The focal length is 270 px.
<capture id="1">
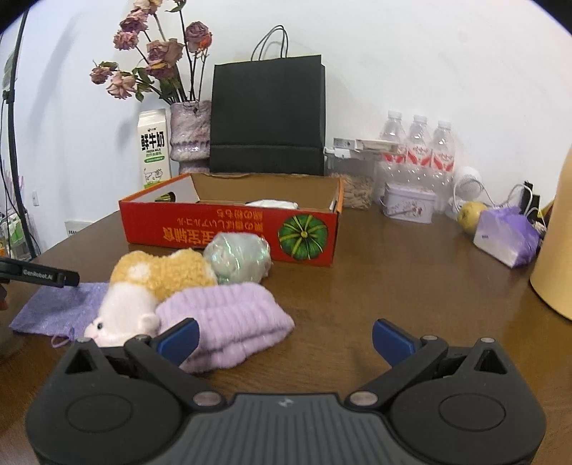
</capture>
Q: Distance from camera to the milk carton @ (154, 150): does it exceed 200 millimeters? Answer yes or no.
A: yes
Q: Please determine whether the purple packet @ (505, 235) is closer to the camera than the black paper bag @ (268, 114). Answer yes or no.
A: yes
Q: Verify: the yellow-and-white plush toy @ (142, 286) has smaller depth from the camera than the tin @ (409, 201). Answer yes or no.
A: yes
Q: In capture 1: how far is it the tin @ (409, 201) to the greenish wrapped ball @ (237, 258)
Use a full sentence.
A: The segment joining the tin @ (409, 201) and the greenish wrapped ball @ (237, 258) has a length of 387 millimeters.
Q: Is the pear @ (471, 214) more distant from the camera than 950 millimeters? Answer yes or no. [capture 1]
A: no
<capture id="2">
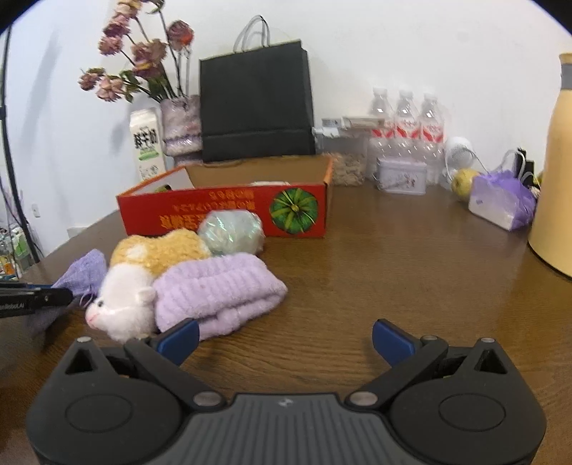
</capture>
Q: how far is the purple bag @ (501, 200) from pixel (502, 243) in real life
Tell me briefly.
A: Straight-line distance, pixel (502, 243) to the purple bag @ (501, 200): 91 millimeters.
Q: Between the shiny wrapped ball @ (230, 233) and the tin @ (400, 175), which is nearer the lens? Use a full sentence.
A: Comparing the tin @ (400, 175) and the shiny wrapped ball @ (230, 233), the smaller distance from the camera belongs to the shiny wrapped ball.
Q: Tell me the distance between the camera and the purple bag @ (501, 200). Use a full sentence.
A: From the viewpoint of this photo, the purple bag @ (501, 200) is 324 millimeters away.
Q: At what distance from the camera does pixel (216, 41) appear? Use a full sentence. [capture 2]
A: Judging by eye, pixel (216, 41) is 512 millimeters from the camera.
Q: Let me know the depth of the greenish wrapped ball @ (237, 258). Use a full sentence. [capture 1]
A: The greenish wrapped ball @ (237, 258) is at a depth of 245 millimeters.
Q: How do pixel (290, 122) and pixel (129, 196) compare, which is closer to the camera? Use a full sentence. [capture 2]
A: When pixel (290, 122) and pixel (129, 196) are compared by distance to the camera, the closer is pixel (129, 196).
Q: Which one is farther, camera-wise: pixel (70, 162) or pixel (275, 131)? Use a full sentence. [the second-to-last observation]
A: Of pixel (70, 162) and pixel (275, 131), the more distant from the viewpoint is pixel (70, 162).
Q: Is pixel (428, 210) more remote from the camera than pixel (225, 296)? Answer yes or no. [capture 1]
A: yes
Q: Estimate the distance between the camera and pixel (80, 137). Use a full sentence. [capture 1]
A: Relative to the camera, pixel (80, 137) sits at a depth of 745 millimeters.
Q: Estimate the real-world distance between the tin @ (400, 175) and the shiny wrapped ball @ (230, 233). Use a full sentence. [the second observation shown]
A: distance from the tin @ (400, 175) to the shiny wrapped ball @ (230, 233) is roughly 384 millimeters
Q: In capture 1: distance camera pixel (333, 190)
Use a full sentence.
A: Judging by eye, pixel (333, 190) is 495 millimeters from the camera.
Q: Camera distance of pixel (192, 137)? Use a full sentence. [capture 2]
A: Along the camera's viewing axis, pixel (192, 137) is 557 millimeters out.
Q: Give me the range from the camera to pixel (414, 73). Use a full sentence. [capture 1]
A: Seen from the camera, pixel (414, 73) lies at a depth of 458 millimeters.
